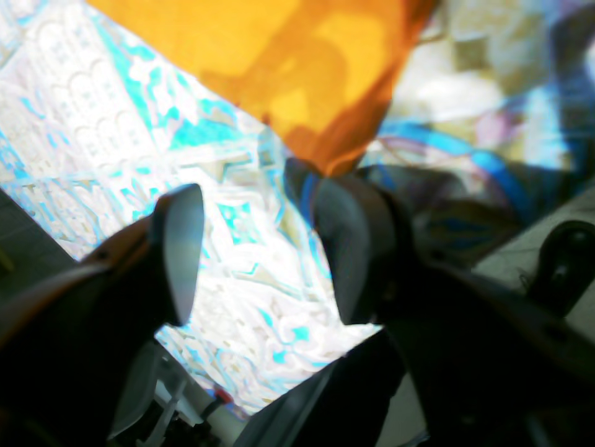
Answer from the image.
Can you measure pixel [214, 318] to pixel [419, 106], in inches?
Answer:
Around 9.2 in, point to point.
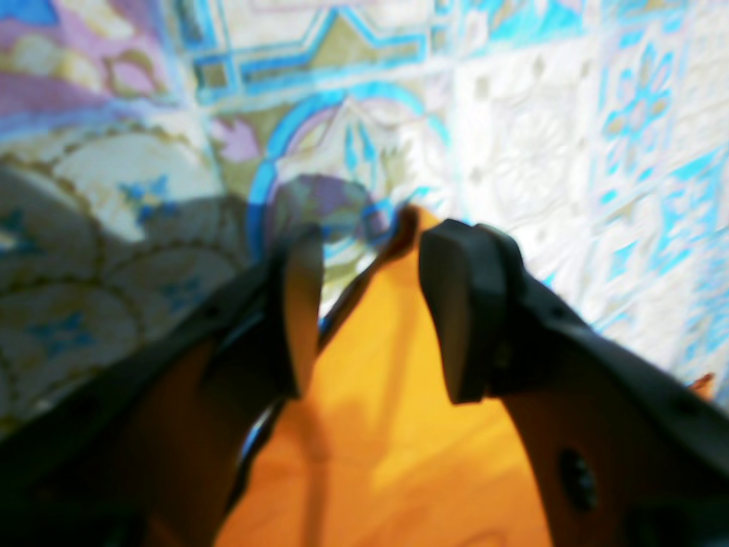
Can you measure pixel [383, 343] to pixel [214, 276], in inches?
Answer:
Around 2.6 in, point to point.
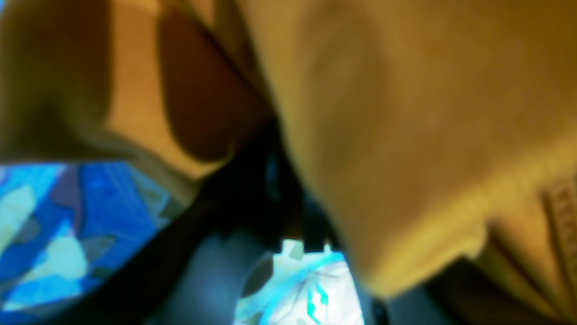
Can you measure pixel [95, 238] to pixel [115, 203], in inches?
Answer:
Around 0.4 in, point to point.
